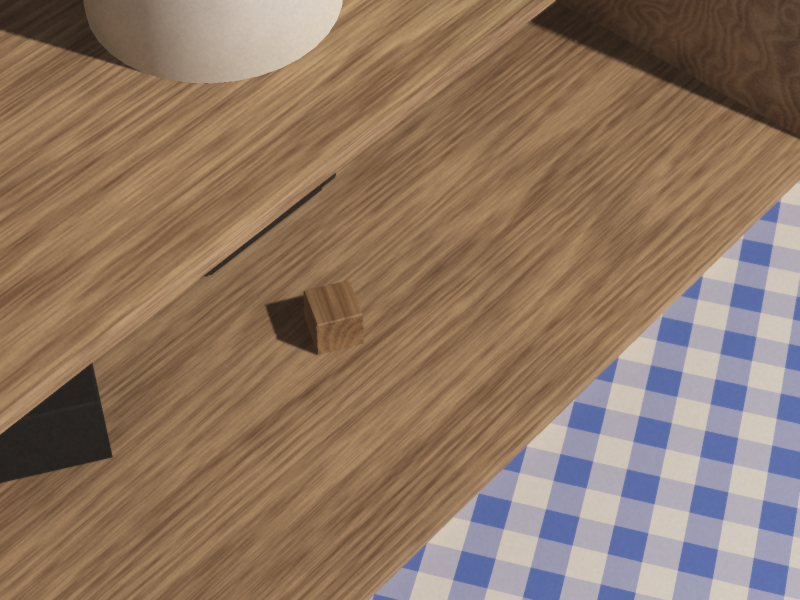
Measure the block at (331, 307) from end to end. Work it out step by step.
Physical span ≈ 2.4 cm
Endpoints: (326, 286), (341, 348)
Apparent span = √((341 − 326)² + (348 − 286)²) = 64 px
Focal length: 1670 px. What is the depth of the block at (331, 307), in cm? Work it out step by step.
Distance = focal length × physical span ÷ apparent span = 1670 × 2.4 ÷ 64 = 62.6 cm
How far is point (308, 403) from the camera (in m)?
0.599
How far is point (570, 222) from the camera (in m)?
0.656
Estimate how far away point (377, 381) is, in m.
0.606
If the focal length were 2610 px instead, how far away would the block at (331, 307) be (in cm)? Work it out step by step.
Distance = focal length × physical span ÷ apparent span = 2610 × 2.4 ÷ 64 = 97.9 cm
